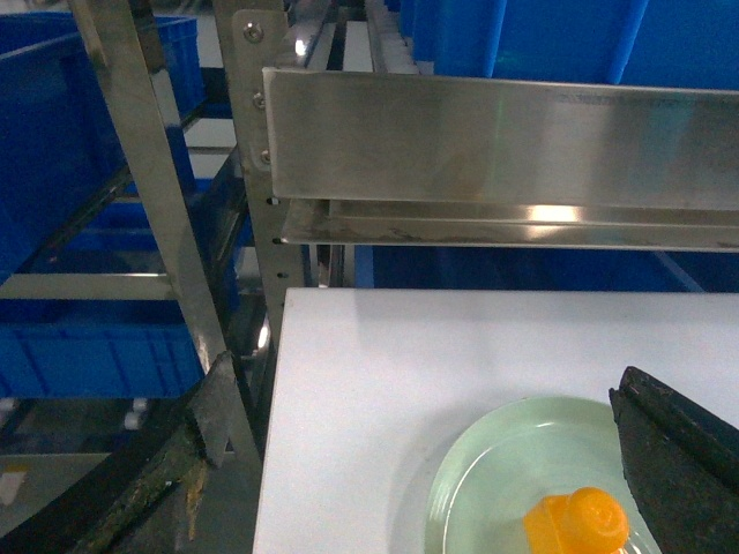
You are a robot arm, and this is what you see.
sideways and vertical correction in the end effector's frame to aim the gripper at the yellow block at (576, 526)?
It's 7.7 centimetres right and 12.1 centimetres down.
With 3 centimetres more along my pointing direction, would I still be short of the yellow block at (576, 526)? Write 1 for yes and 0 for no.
1
